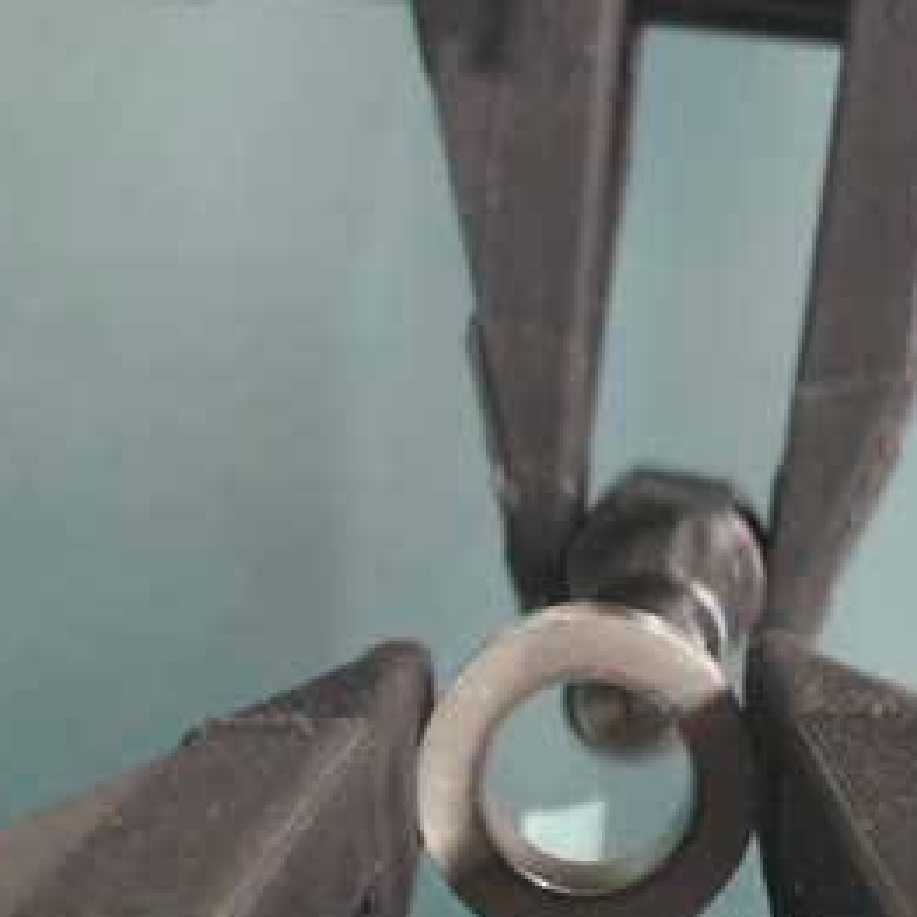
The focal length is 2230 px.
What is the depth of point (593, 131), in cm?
19.5
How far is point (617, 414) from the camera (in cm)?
38.4
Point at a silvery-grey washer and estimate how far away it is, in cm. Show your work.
Location: (547, 901)
Edge pixels: (469, 902), (711, 660)
Apparent span = sqrt((711 - 469)^2 + (902 - 660)^2) = 342 px
Real span ≈ 2.4 cm
Distance from the camera = focal length * real span / apparent span = 2230 * 2.4 / 342 = 15.6 cm
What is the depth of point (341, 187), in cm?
41.3
